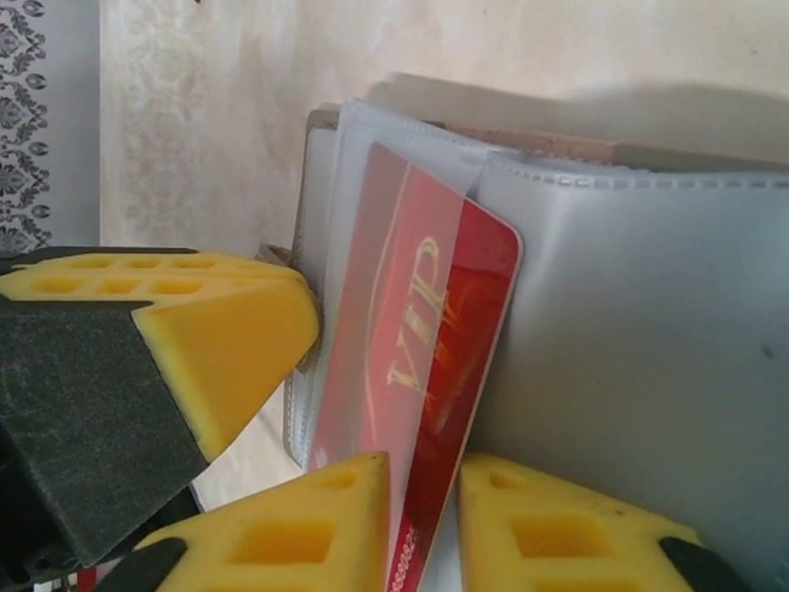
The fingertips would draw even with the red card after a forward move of 14 mm.
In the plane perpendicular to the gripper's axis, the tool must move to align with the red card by 2 mm to the right and 33 mm up.
